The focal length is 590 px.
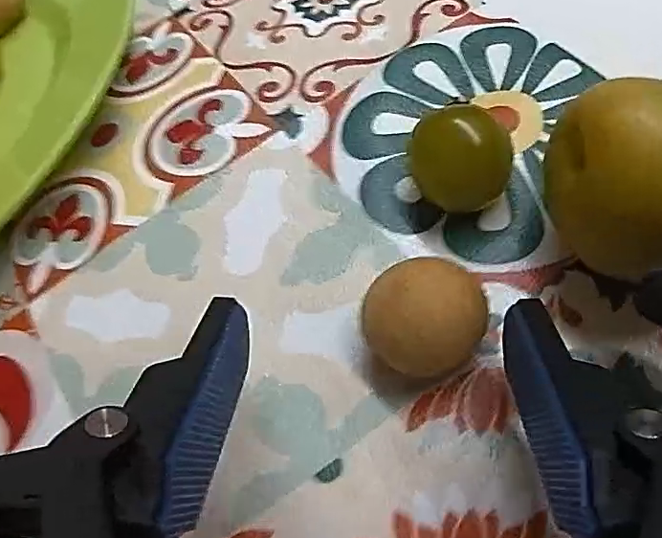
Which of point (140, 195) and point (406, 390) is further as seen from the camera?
point (140, 195)

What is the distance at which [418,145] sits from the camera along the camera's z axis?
0.14m

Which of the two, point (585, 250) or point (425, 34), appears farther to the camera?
point (425, 34)

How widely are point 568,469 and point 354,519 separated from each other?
2.46 inches

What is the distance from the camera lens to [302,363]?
14.5 cm

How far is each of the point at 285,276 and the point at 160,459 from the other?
0.08 meters

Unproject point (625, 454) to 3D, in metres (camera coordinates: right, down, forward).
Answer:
(0.040, 0.028, 0.073)

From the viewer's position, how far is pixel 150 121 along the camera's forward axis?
0.20 metres

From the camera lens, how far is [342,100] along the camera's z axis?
18.5 cm

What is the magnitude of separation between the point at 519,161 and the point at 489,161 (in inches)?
1.02

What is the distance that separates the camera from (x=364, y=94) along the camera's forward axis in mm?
184

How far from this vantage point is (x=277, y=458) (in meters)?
0.14

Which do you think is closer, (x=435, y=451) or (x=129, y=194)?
(x=435, y=451)

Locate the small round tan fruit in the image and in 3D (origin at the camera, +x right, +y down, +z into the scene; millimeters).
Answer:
[426,316], at (20, 10, 121)

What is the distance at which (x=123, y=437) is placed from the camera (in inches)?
3.09

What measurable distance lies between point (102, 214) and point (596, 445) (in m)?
0.16

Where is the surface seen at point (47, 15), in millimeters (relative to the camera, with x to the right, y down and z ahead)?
(-134, -110, 230)

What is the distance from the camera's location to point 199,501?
8.7cm
